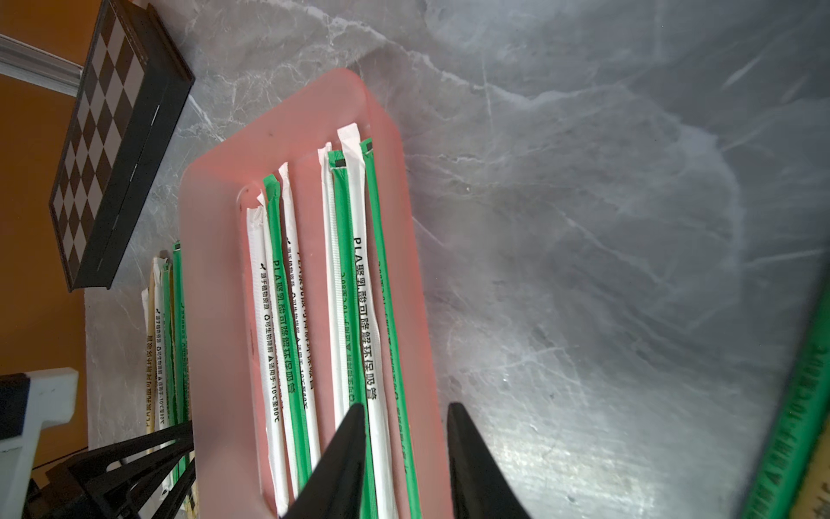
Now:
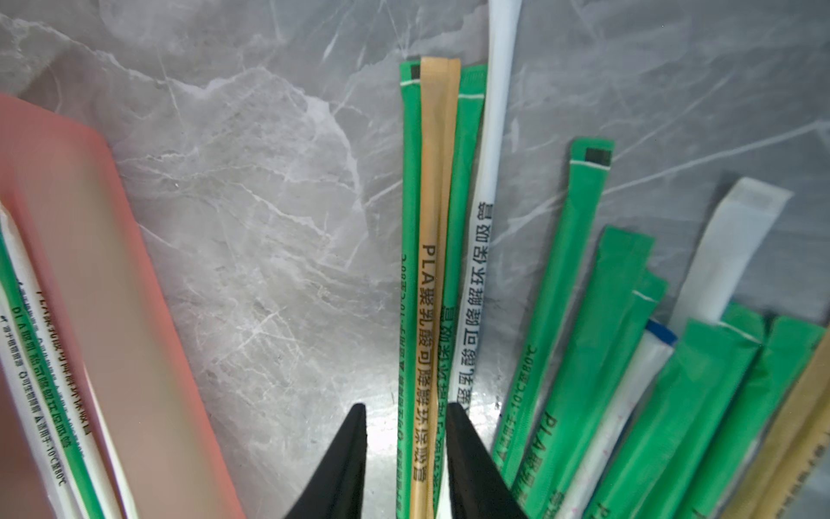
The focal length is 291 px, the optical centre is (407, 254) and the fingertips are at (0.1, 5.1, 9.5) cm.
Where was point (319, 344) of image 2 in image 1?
[615, 401]
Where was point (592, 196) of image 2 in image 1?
out of view
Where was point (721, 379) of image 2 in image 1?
out of view
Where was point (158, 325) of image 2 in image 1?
[412, 317]
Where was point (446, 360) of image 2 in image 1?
out of view
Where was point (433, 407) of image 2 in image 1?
out of view
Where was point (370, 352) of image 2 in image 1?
[698, 436]
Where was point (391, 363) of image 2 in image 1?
[731, 462]
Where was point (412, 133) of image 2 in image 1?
out of view
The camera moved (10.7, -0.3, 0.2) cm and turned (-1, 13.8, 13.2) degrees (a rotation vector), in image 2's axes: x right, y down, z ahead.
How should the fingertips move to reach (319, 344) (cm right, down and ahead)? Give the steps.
Same point in image 1: (615, 401)
Lens distortion: small
With the camera's turn undone = (615, 401) rotated by (1, -13.8, -13.2) degrees = (545, 339)
Disparity in x = 545 − 319 = 226 px
Pixels from centre = 545 − 407 = 138 px
Depth = (focal length × move right − pixels from centre × move ahead) / disparity = (291 × 10.7 − 138 × 0.2) / 226 = (3113.7 − 27.6) / 226 = 3086.1 / 226 = 13.7 cm
Right of the camera ≈ -4.1 cm
Down from the camera ≈ 3.9 cm
From the fingertips = (right, down, depth) − fingertips = (-4.1, 3.9, 13.7) − (0.1, 5.1, 9.5) = (-4.2, -1.2, 4.2) cm
Between the fingers? no
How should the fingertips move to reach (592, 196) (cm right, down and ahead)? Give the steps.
Same point in image 1: out of view, so can't triangulate
Depth ≈ 10.1 cm
Right of the camera = (x − centre x) × depth / focal length = (592 − 407) × 10.1 / 291 = 6.4 cm
Down from the camera = (y − centre y) × depth / focal length = (196 − 254) × 10.1 / 291 = -2.0 cm
From the fingertips = (right, down, depth) − fingertips = (6.4, -2.0, 10.1) − (0.1, 5.1, 9.5) = (6.3, -7.1, 0.6) cm
Between the fingers? no
